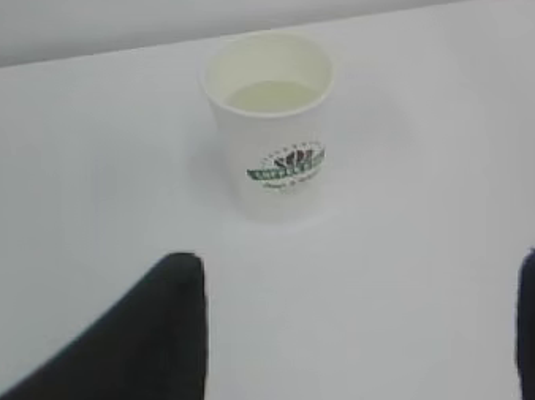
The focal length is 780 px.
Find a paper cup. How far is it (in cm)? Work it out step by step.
Pixel: (268, 84)
Endpoints: (268, 32), (268, 218)
Size in pixels = 218 - 32 = 186 px
Real size: about 12.6 cm
Depth = focal length * real size / size in pixels = 780 * 12.6 / 186 = 52.8 cm
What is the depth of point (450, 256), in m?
0.508
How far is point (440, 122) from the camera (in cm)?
60.7
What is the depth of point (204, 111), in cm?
62.1
